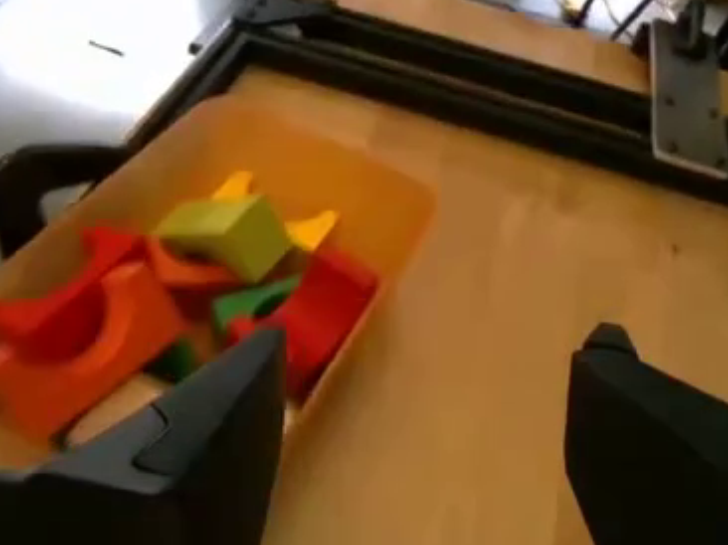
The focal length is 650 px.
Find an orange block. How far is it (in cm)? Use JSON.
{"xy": [44, 392], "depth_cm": 20.3}
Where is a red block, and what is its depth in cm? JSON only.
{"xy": [48, 325], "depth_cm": 22.4}
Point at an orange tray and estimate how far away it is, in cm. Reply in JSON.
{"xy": [319, 176], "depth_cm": 32.3}
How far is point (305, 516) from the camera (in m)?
0.260
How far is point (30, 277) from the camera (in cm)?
24.0
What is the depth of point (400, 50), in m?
0.465
